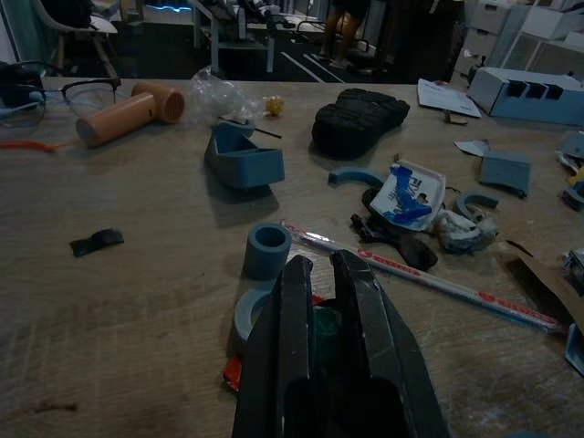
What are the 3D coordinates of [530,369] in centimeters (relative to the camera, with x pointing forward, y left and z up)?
(21.2, -13.6, -8.8)

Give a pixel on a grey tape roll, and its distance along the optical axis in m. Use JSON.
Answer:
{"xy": [248, 316], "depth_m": 0.202}

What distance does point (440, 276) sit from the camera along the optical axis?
267 millimetres

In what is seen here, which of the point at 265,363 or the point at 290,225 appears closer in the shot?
the point at 265,363

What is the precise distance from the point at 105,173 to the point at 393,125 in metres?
0.349

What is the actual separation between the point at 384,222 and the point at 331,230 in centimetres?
4.4

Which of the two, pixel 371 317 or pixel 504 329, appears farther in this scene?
pixel 504 329

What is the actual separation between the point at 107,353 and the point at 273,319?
0.147 m

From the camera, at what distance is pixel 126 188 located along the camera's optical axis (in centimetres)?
30.4

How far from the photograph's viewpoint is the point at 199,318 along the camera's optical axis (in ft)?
0.694

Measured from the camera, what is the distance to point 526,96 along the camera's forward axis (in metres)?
0.580

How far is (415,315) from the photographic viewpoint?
0.234 metres

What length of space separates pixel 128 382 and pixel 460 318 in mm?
196

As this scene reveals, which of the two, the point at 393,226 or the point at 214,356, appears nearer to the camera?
the point at 214,356

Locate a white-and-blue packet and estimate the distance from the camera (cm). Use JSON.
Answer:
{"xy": [407, 192], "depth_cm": 33.1}

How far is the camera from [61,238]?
248 millimetres

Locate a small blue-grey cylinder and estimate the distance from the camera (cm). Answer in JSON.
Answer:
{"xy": [267, 248], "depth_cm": 22.7}

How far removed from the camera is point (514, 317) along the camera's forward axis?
0.242 m

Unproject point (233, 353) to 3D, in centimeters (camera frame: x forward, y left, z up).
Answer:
(19.6, 3.3, -7.2)

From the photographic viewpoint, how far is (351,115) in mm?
413
